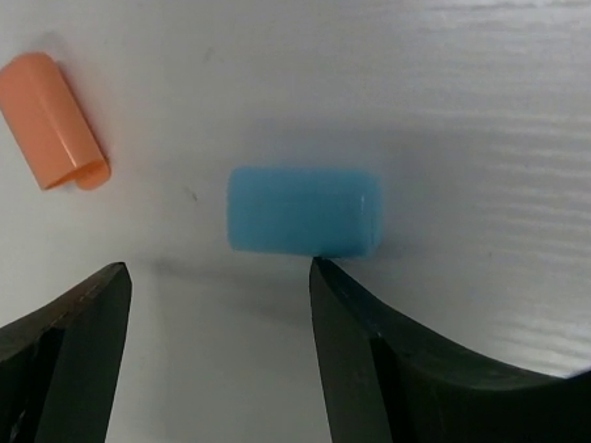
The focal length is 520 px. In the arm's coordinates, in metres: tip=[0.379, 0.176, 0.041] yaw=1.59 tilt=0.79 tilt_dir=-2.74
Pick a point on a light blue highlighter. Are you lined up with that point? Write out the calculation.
Light blue highlighter: pixel (285, 211)
Spot straight below the gripper: (240, 257)
Gap right in the picture ≈ 0.017 m
Gap up in the picture ≈ 0.017 m
Picture right, in the arm's axes = (cos(yaw), sin(yaw)) = (cos(1.59), sin(1.59)) = (-0.019, 1.000)
Picture up, in the arm's axes = (-sin(yaw), cos(yaw)) = (-1.000, -0.019)
Move = gap right × picture right + gap up × picture up = 0.017 × (-0.019, 1.000) + 0.017 × (-1.000, -0.019) = (-0.017, 0.017) m
New position = tip + move = (0.379, 0.176) + (-0.017, 0.017) = (0.362, 0.193) m
Length of the move = √((-0.017)² + 0.017²) = 0.024 m
Lined up (within 0.02 m)? 0.024 ≥ 0.02, so no
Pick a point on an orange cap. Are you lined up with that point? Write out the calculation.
Orange cap: pixel (29, 89)
Spot straight below the gripper: (240, 257)
Gap right in the picture ≈ -0.060 m
Gap up in the picture ≈ 0.053 m
Picture right, in the arm's axes = (cos(yaw), sin(yaw)) = (cos(1.59), sin(1.59)) = (-0.019, 1.000)
Picture up, in the arm's axes = (-sin(yaw), cos(yaw)) = (-1.000, -0.019)
Move = gap right × picture right + gap up × picture up = -0.060 × (-0.019, 1.000) + 0.053 × (-1.000, -0.019) = (-0.052, -0.061) m
New position = tip + move = (0.379, 0.176) + (-0.052, -0.061) = (0.327, 0.115) m
Length of the move = √((-0.052)² + (-0.061)²) = 0.080 m
Lined up (within 0.02 m)? 0.080 ≥ 0.02, so no
